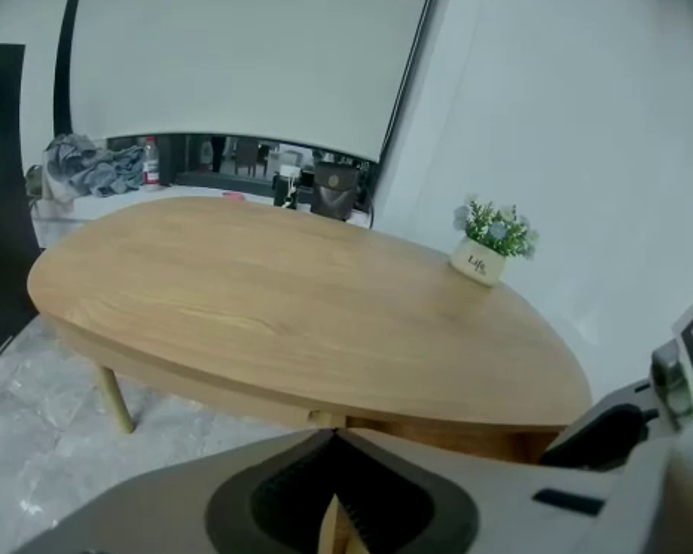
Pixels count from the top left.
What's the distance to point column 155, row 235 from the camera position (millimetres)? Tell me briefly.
The z-distance from the camera to point column 155, row 235 is 289 millimetres.
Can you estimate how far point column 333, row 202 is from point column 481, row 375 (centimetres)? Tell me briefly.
Measured point to point, point column 481, row 375 and point column 333, row 202 are 75.3 centimetres apart.
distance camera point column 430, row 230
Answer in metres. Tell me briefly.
Point column 430, row 230 has a depth from the camera of 0.722 metres.
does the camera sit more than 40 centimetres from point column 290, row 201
Yes
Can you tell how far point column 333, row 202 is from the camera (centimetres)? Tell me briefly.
Point column 333, row 202 appears at a camera distance of 83.1 centimetres.
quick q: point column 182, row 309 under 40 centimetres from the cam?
Yes
